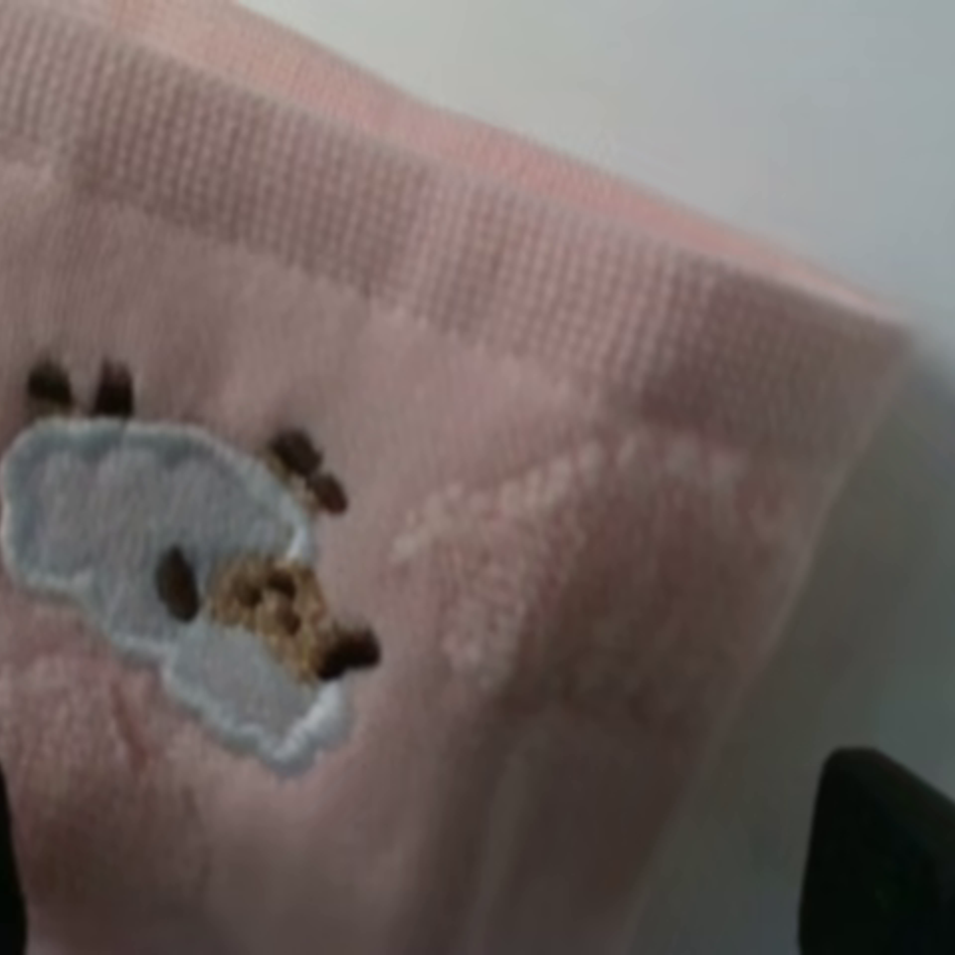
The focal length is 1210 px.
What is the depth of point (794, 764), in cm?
13.8
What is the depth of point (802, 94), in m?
0.13
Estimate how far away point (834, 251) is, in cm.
13.0
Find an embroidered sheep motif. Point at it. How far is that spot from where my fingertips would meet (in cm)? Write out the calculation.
Where the fingertips would meet: at (394, 784), depth ≈ 12.0 cm
Embroidered sheep motif: at (191, 583), depth ≈ 12.4 cm
Forward = object depth − fingertip depth = 12.4 − 12.0 = 0.4 cm
Right of the fingertips ≈ -2.1 cm
Down from the fingertips ≈ -2.0 cm
Total distance = √(forward² + right² + down²) = √(0.4² + (-2.1)² + (-2.0)²) = 2.9 cm
